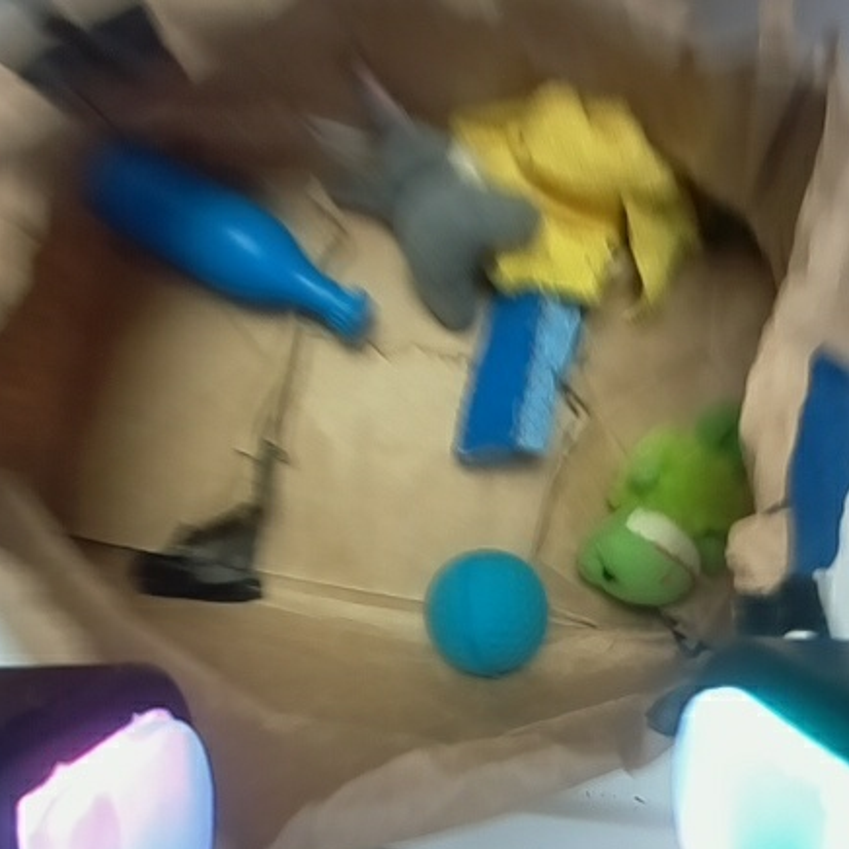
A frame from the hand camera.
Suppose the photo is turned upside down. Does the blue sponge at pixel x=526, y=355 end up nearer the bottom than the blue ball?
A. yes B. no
A
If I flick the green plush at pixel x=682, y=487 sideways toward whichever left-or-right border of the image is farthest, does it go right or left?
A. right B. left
B
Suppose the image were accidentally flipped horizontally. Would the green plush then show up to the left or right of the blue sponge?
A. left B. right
A
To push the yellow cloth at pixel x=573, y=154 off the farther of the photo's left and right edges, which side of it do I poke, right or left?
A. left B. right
B
